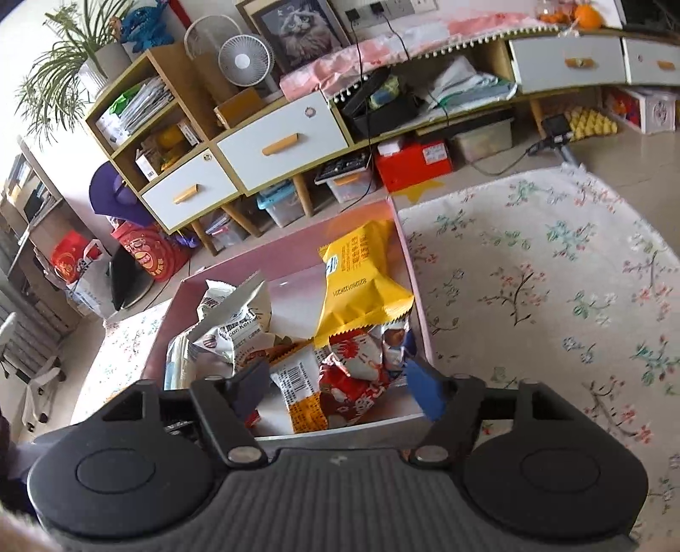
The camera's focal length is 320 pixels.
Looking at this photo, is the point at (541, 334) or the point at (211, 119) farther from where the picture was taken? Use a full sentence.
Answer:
Of the point at (541, 334) and the point at (211, 119), the one sitting further away is the point at (211, 119).
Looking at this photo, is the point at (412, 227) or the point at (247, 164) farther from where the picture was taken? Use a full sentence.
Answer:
Of the point at (412, 227) and the point at (247, 164), the one sitting further away is the point at (247, 164).
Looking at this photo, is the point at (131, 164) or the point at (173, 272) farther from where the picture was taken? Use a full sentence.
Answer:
Of the point at (131, 164) and the point at (173, 272), the one sitting further away is the point at (173, 272).
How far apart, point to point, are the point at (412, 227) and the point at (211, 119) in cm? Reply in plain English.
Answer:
Straight-line distance, the point at (412, 227) to the point at (211, 119): 89.4 cm.
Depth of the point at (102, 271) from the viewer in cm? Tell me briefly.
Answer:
The point at (102, 271) sits 131.4 cm from the camera.
